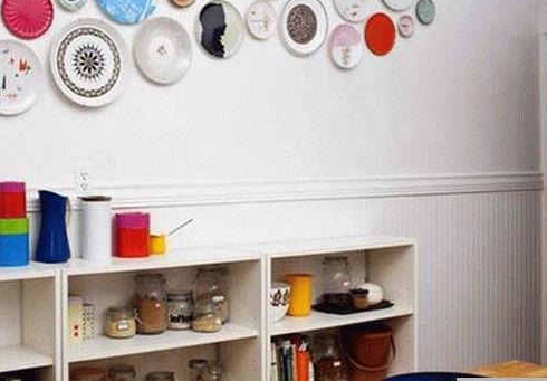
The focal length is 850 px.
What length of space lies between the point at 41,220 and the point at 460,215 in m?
2.31

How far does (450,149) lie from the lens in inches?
170

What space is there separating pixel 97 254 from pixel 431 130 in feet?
6.42

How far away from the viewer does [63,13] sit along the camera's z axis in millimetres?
3019

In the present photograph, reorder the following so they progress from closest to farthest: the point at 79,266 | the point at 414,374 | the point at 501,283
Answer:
the point at 414,374
the point at 79,266
the point at 501,283

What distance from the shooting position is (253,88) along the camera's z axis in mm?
3551

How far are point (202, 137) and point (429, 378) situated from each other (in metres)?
1.80

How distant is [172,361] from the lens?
3.33 meters

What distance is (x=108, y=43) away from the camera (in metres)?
3.11

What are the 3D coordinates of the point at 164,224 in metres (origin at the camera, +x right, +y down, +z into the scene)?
(-0.42, 0.13, 3.27)

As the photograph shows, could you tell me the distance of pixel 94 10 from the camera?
309cm

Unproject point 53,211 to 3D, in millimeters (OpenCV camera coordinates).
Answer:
(-742, 72, 2849)

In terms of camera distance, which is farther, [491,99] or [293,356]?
[491,99]

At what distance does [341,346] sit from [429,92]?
53.0 inches

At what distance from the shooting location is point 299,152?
371 centimetres

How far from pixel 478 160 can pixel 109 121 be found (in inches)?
84.2

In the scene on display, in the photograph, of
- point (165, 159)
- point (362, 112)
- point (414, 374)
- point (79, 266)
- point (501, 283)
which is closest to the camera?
point (414, 374)

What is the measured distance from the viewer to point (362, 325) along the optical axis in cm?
371

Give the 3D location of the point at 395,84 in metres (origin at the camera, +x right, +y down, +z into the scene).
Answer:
(0.58, -0.50, 4.07)

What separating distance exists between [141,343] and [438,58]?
218 cm

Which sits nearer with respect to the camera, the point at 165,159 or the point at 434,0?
the point at 165,159

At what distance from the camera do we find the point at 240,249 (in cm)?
331

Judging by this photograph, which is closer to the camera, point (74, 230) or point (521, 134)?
point (74, 230)
